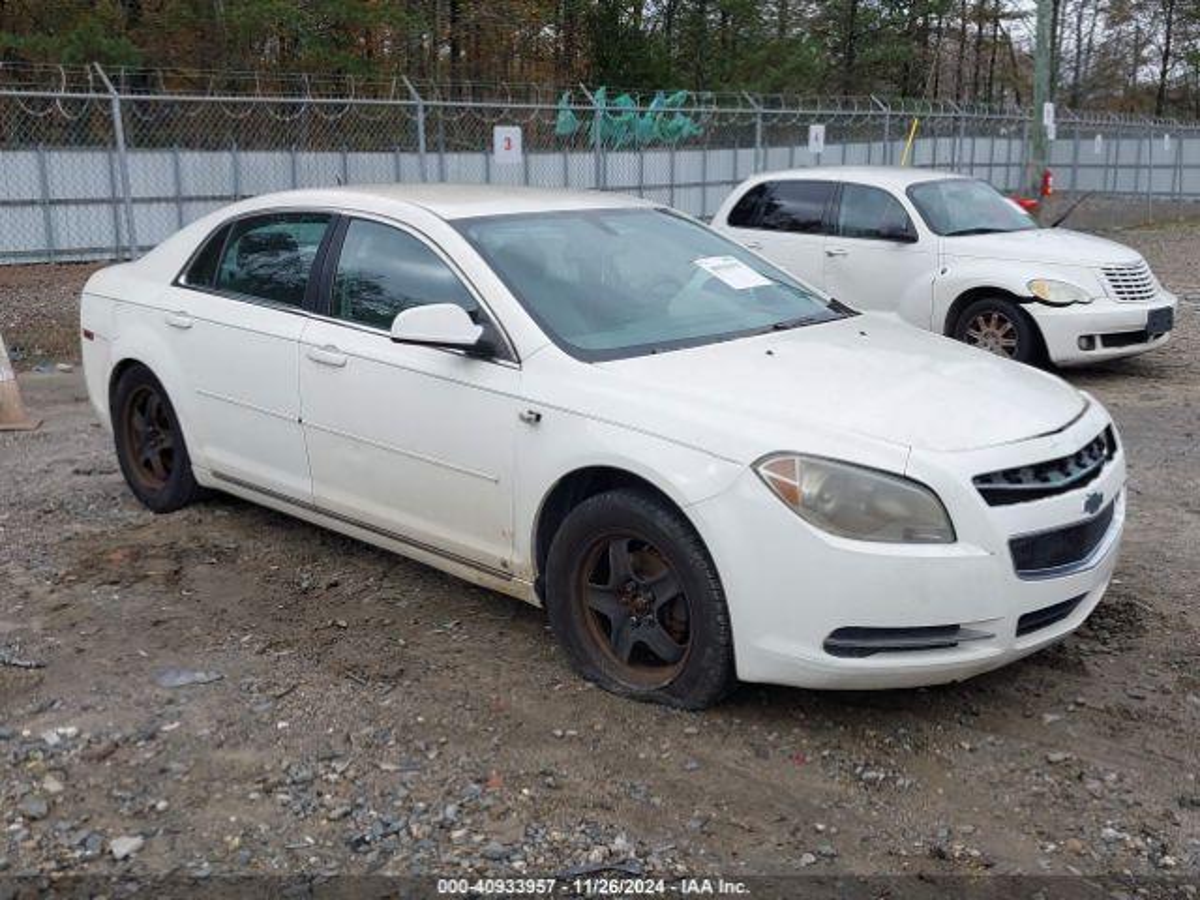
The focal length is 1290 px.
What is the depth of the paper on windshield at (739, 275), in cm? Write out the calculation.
Endpoints: (694, 262), (774, 283)
True span ~ 32.6 cm
Span in the image = sqrt((774 - 694)**2 + (283 - 262)**2) = 83 px
Distance from the camera = focal length * true span / span in the image = 1290 * 32.6 / 83 = 506.7 cm
